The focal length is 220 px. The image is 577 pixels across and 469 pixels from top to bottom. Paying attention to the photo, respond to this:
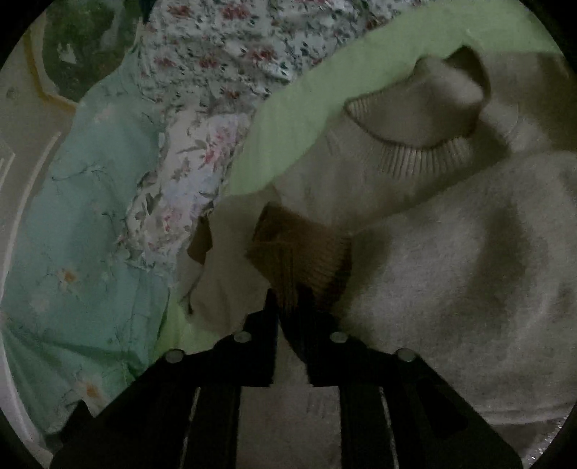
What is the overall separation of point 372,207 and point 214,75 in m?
0.415

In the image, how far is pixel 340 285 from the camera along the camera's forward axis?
127mm

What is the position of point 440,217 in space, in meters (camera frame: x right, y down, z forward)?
(0.084, -0.012, 0.098)

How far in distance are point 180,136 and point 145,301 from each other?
387 millimetres

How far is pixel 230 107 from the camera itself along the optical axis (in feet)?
1.343

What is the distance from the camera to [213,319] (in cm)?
28.1

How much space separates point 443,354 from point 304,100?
0.994 ft

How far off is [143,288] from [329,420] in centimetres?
50.1

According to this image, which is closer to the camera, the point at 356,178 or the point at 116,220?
the point at 356,178

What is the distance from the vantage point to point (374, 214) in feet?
0.459

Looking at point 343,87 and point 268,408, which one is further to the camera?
point 343,87

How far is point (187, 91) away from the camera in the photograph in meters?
0.387

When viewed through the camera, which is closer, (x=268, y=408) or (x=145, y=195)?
(x=268, y=408)

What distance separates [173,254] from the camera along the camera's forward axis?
1.418 feet

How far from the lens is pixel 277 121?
29.5 cm

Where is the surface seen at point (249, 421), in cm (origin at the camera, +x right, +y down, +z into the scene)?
(-3.5, 17.3, 15.6)

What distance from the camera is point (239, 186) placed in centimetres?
34.2

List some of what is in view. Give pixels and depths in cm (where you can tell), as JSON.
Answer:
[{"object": "ribbed collar", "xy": [414, 144], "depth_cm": 12.3}, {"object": "mint-green cloth", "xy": [79, 216]}, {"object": "sweater", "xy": [450, 252], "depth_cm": 9.1}]
